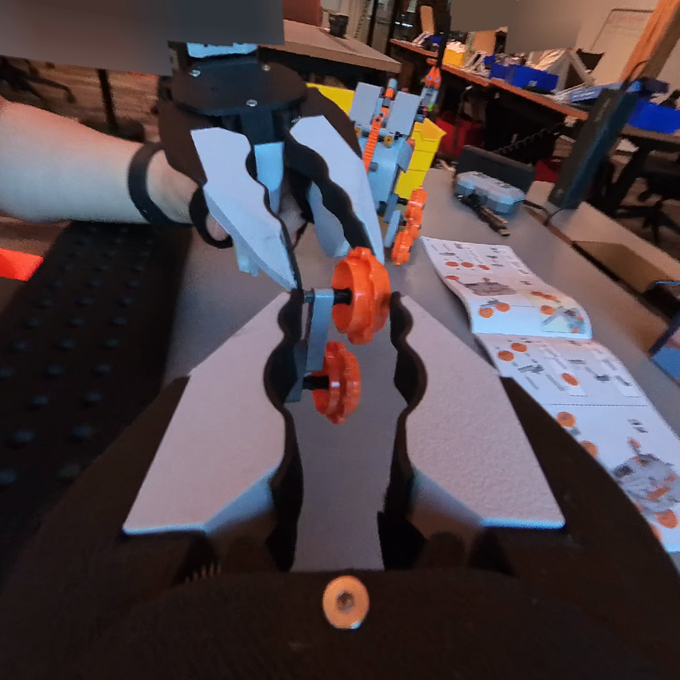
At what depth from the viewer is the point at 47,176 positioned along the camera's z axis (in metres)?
0.308

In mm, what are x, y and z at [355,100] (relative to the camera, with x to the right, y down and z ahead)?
(17, -234, 376)

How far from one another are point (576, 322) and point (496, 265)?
0.119m

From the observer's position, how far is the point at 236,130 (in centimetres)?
20.6

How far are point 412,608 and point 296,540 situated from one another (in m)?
0.161

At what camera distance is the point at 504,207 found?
1.880 feet

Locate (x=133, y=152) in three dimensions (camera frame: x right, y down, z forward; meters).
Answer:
(-0.155, -0.143, 0.299)

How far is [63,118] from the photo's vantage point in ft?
1.061

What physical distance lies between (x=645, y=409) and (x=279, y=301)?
1.059 feet

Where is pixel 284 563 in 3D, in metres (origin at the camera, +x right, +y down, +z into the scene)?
(-0.025, 0.103, 0.187)

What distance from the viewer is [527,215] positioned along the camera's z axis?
2.007ft

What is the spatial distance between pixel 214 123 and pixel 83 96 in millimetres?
3887

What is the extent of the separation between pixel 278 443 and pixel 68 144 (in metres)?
0.345

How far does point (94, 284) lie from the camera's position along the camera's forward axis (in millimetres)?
287

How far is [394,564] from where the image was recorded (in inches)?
7.62

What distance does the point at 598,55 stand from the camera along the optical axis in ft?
9.627

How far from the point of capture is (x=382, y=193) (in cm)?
38.8

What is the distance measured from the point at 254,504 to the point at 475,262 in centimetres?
43.7
